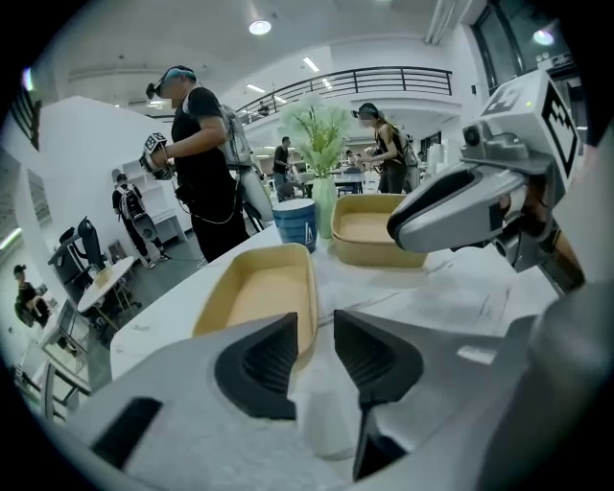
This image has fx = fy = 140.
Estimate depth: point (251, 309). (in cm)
Somewhere near 17.1cm.
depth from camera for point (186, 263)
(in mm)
Looks like 1728mm.
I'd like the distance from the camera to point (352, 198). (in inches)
I'd say 10.7in.
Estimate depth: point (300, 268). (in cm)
22.9cm.
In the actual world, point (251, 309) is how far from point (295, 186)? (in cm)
It comes to 283.4cm.
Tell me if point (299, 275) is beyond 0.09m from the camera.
Yes
